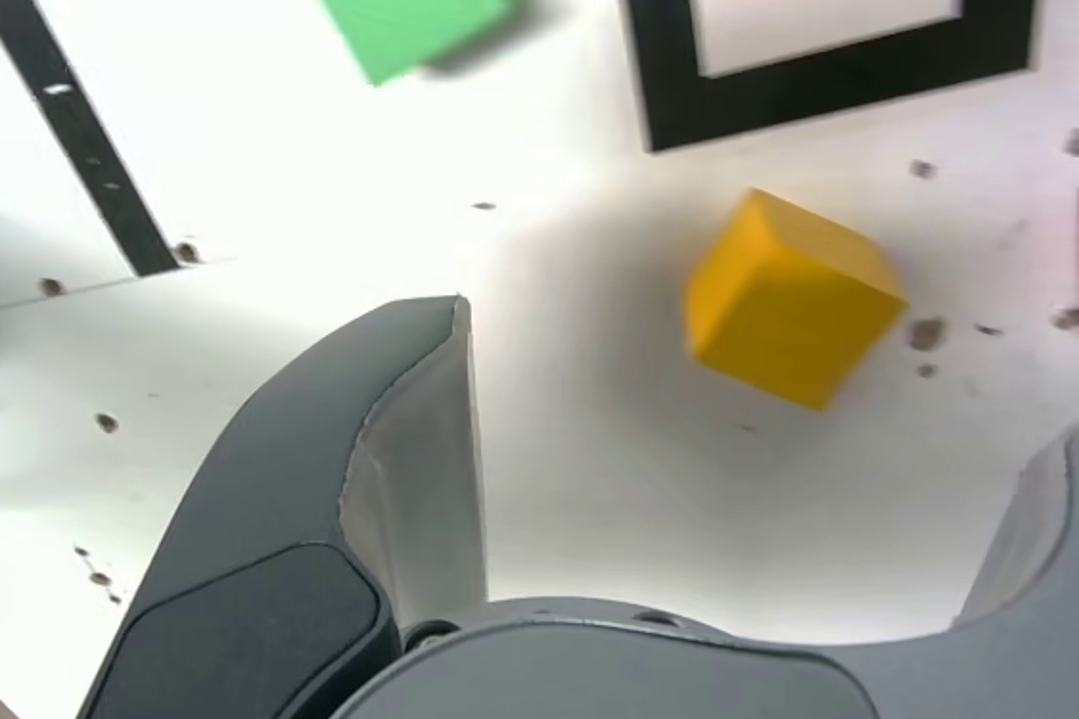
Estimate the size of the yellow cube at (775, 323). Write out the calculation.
Real span ≈ 5.5 cm
Opposite edges: (738, 378), (842, 226)
Apparent span = √((842 − 738)² + (378 − 226)²) = 184 px
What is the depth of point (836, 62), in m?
0.199
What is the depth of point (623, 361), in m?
0.264
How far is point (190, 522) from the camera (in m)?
0.080
